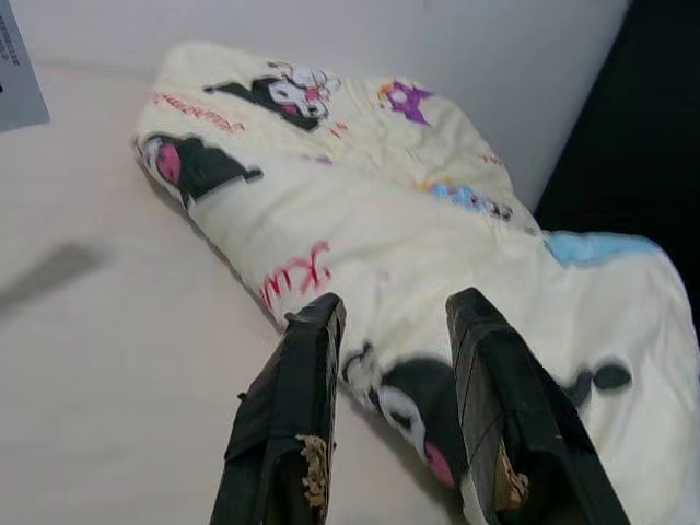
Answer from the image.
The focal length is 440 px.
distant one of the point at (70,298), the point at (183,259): point at (183,259)
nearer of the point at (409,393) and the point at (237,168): point at (409,393)
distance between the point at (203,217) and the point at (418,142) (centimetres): 44
